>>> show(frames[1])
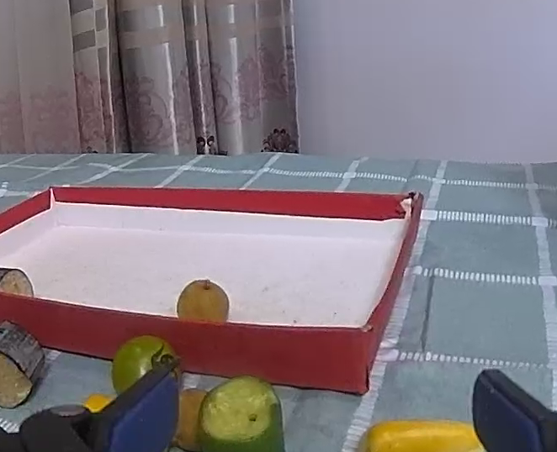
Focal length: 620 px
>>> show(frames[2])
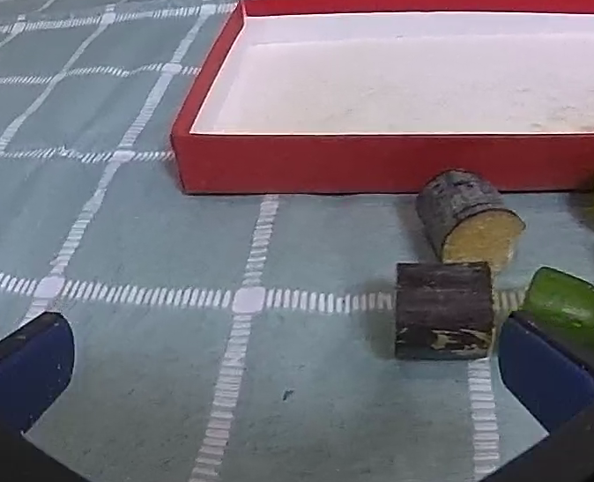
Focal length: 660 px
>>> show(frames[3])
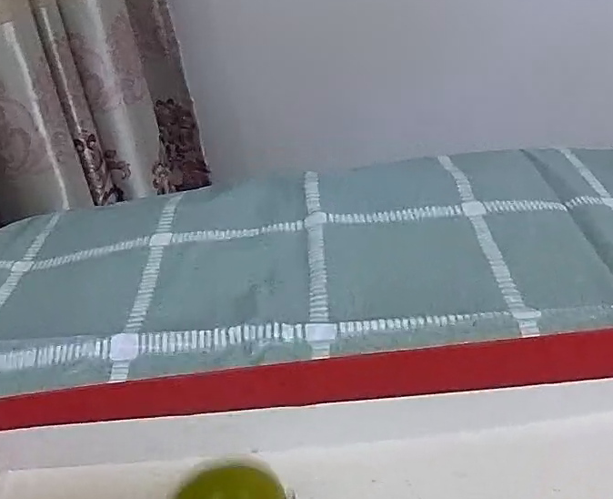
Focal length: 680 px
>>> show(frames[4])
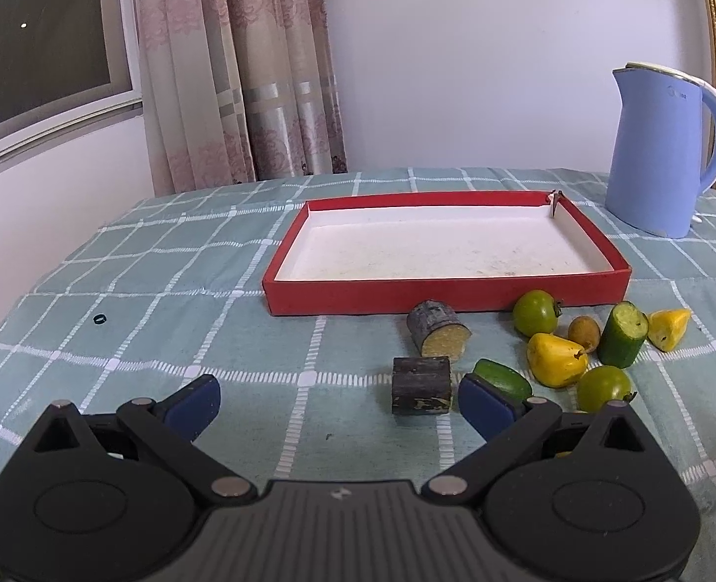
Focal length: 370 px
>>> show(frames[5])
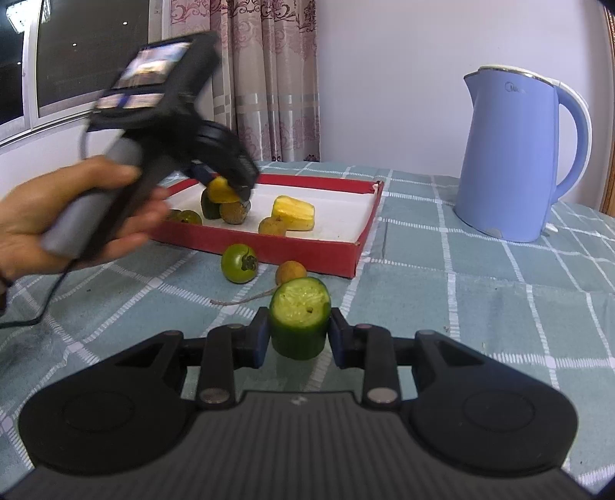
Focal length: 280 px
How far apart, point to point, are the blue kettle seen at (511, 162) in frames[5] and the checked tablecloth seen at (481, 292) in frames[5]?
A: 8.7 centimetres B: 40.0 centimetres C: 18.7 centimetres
C
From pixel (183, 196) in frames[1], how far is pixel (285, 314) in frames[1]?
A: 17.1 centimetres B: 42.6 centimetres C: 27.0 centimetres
A
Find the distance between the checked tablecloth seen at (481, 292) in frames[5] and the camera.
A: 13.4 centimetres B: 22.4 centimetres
B
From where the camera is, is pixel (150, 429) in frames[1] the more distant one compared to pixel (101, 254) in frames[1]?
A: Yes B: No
B
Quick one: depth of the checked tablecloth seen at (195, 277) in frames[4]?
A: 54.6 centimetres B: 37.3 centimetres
B
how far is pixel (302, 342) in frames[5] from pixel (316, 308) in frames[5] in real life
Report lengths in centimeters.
1.8 centimetres
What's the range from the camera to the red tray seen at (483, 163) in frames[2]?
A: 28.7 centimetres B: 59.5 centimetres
A
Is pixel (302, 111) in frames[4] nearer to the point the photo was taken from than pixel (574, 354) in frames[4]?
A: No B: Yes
A
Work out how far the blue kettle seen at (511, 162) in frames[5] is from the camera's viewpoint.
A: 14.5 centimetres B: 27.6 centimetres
B
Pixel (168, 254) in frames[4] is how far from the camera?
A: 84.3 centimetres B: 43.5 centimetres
B
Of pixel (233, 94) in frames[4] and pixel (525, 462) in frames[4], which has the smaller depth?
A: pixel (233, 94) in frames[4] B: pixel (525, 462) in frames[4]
B
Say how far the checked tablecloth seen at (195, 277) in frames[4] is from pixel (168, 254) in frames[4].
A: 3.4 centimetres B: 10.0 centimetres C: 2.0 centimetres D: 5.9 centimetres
B
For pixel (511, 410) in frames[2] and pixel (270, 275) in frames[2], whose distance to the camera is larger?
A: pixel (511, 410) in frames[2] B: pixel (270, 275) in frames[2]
B
